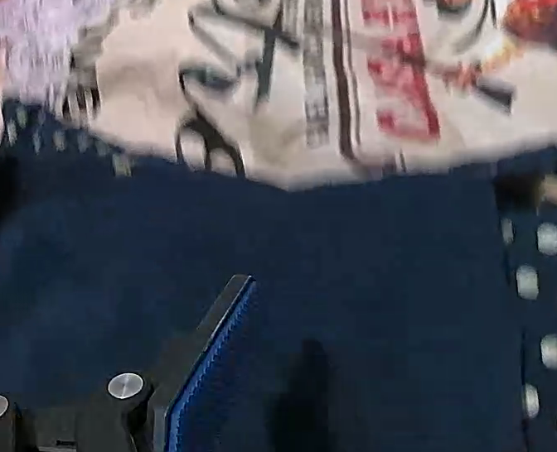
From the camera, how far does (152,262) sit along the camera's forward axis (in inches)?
7.09

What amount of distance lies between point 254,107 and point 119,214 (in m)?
0.125

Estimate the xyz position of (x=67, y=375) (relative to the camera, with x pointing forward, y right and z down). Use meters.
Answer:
(0.163, -0.076, 0.053)

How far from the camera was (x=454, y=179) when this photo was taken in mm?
174

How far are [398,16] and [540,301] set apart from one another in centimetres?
23.8

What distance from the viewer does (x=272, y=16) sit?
1.055ft

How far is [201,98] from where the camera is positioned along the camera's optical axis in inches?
12.28

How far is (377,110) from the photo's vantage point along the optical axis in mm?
276

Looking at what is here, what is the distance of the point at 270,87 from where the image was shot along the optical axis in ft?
0.965

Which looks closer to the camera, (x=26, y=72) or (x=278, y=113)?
(x=278, y=113)

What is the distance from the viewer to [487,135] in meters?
0.264

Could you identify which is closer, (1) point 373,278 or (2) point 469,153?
(1) point 373,278

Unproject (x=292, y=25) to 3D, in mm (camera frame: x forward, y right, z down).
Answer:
(316, 5, -130)

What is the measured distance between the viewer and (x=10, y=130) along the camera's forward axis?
33.4 centimetres

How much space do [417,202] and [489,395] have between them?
0.071m

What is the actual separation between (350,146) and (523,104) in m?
0.107

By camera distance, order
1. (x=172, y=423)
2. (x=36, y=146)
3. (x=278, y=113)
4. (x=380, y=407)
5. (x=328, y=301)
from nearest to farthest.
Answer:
(x=172, y=423) → (x=380, y=407) → (x=328, y=301) → (x=278, y=113) → (x=36, y=146)

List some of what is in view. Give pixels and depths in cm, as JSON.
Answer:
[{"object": "newspaper-print cover", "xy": [339, 16], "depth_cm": 32.3}]
